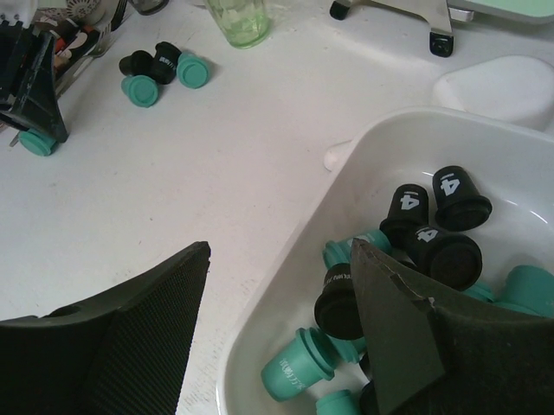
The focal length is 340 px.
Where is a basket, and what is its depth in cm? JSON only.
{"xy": [519, 169], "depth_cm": 22.6}
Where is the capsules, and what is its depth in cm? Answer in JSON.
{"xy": [441, 251], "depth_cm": 18.7}
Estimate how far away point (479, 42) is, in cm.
32.9
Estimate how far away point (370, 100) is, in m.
0.331
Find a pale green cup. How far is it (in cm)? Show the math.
Position in the image: (238, 17)
Opposite edges: (217, 24), (270, 24)
Size in pixels = 270 − 217 = 53 px
Real size ≈ 6.5 cm
Depth = focal length × real size / size in pixels = 340 × 6.5 / 53 = 41.7 cm
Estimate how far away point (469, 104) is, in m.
0.255
